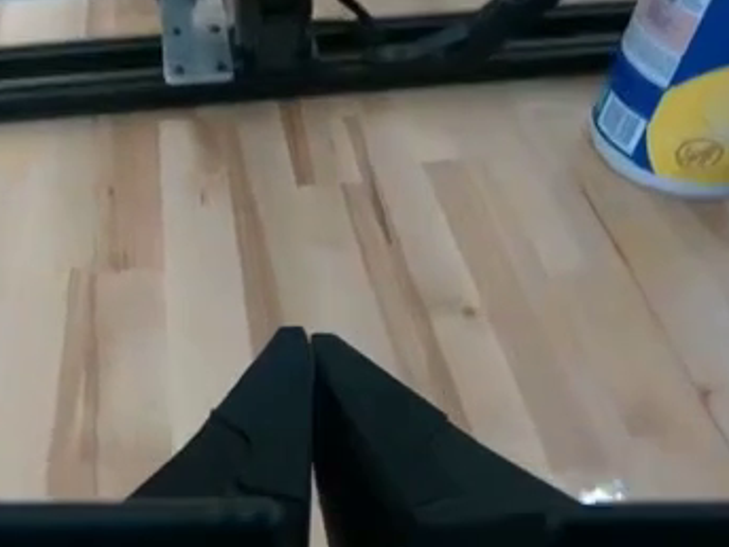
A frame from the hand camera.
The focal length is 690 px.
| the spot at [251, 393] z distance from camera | 8 cm. |
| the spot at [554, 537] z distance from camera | 4 cm. |
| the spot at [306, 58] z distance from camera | 45 cm. |
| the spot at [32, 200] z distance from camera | 38 cm. |
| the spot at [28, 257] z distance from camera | 35 cm. |
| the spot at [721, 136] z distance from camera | 40 cm. |
